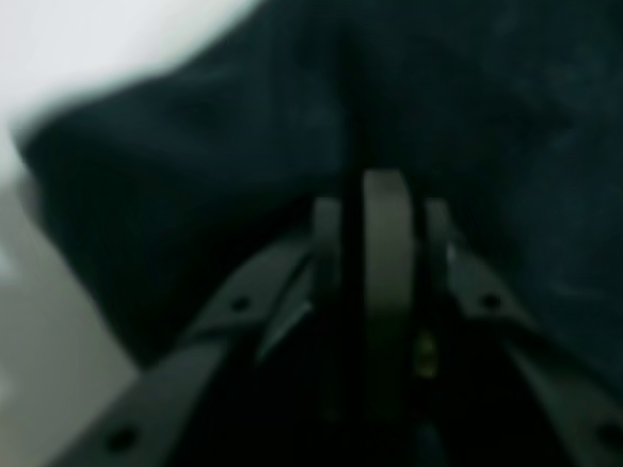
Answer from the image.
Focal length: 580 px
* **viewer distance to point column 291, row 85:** 12.9 centimetres.
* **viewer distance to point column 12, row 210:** 14.7 centimetres.
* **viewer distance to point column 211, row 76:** 12.7 centimetres.
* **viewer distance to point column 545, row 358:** 7.3 centimetres.
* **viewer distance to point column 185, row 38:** 15.1 centimetres.
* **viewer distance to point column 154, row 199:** 11.9 centimetres.
